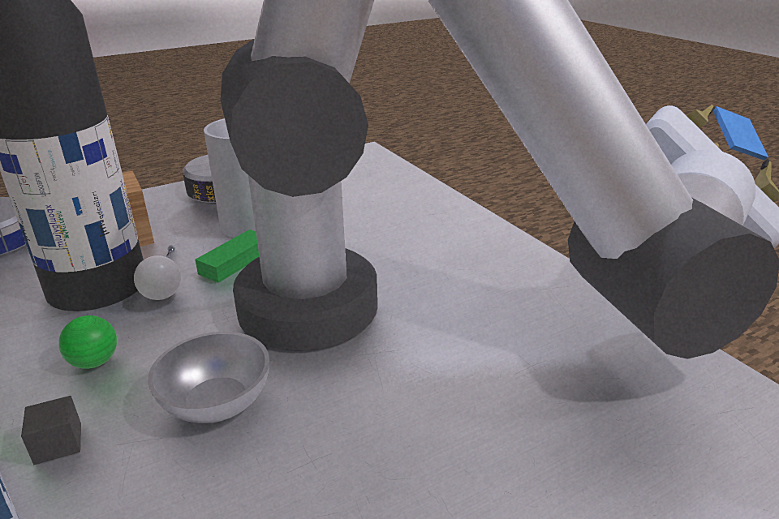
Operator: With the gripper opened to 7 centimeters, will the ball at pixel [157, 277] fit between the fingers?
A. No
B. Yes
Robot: B.
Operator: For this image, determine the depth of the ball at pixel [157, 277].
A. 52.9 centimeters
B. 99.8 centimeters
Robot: A.
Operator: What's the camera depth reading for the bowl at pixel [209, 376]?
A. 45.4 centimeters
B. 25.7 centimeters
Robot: A.
